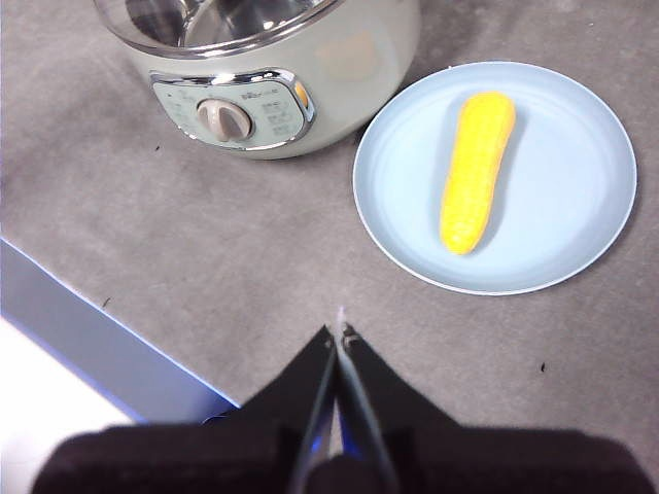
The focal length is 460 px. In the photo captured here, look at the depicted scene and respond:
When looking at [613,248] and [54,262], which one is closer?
[613,248]

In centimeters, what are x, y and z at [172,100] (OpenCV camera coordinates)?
(-12.4, -10.9, 35.0)

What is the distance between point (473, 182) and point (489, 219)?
0.039 m

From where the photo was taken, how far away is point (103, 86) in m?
0.515

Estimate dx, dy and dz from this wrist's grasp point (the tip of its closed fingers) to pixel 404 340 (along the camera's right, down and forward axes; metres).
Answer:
(0.048, 0.042, 0.199)

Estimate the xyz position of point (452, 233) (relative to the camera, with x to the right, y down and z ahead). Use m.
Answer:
(0.081, -0.009, 0.328)

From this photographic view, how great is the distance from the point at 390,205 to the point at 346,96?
9.1 cm

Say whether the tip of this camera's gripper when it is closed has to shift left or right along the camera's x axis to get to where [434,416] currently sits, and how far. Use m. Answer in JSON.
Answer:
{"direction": "right", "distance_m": 0.017}

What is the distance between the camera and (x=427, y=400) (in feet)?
0.293

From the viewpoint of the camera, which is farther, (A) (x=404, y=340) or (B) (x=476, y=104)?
(B) (x=476, y=104)

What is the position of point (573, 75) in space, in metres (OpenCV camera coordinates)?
(0.198, -0.144, 0.394)

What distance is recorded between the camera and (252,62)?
0.307 metres

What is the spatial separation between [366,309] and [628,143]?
8.75 inches

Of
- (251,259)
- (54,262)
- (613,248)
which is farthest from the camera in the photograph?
(54,262)

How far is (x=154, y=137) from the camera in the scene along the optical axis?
0.468 meters

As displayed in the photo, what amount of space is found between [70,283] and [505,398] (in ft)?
1.216

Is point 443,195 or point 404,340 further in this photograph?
point 443,195

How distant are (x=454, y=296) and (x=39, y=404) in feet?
1.141

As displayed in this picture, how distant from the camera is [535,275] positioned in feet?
1.065

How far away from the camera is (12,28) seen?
0.603m

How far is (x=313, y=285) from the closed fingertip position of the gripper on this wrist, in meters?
0.233

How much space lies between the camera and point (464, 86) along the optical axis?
39.4 centimetres

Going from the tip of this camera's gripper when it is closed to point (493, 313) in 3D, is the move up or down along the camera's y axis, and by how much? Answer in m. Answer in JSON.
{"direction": "down", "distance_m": 0.022}

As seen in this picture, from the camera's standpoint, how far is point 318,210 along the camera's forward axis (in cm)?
39.3

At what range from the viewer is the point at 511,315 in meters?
0.324

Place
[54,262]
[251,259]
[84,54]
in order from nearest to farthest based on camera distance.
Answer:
1. [251,259]
2. [54,262]
3. [84,54]

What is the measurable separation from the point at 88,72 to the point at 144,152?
156mm
